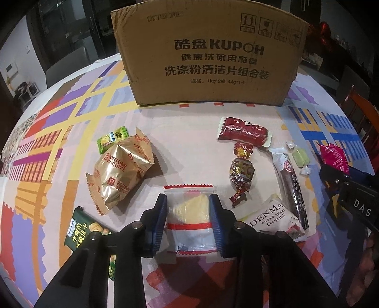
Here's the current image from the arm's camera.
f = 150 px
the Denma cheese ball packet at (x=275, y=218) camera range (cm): 8.6
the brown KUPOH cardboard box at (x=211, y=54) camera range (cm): 13.2
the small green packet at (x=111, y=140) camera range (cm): 15.9
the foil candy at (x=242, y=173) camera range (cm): 12.2
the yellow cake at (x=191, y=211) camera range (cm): 11.3
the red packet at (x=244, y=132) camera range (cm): 14.7
